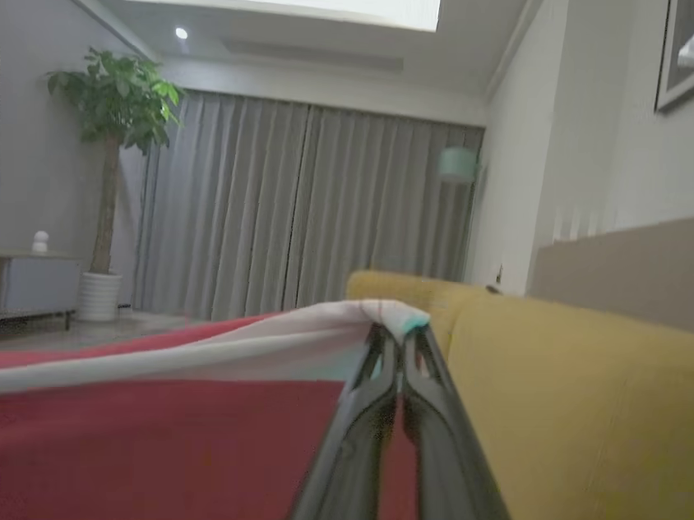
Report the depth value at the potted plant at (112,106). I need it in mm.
3040mm.
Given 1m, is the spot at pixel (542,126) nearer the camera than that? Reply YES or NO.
NO.
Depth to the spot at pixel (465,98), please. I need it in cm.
352.4cm.
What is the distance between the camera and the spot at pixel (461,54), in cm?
300.8cm.
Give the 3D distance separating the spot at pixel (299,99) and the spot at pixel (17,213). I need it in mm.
2217mm.
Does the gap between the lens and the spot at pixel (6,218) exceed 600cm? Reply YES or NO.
NO.
